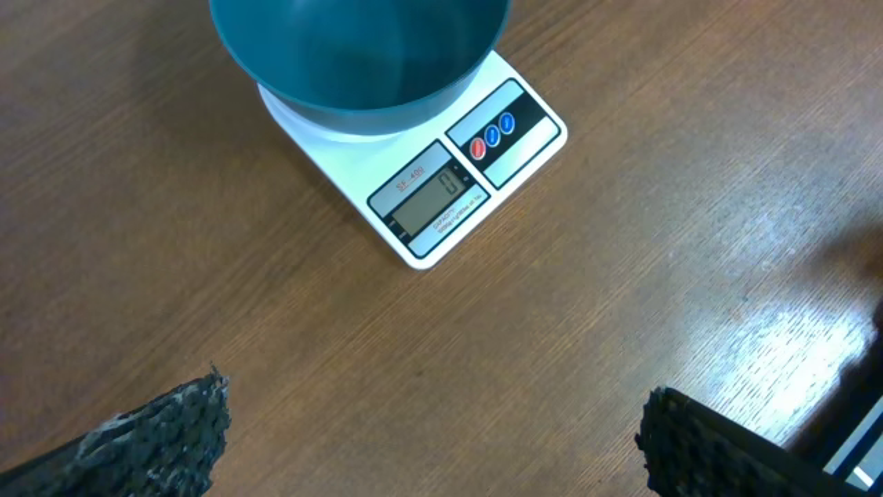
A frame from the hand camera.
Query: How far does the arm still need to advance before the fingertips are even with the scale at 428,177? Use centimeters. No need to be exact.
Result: 23 centimeters.
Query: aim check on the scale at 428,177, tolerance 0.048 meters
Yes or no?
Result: Yes.
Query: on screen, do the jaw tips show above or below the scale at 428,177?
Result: Below.
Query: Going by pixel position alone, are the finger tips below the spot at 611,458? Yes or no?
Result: No.
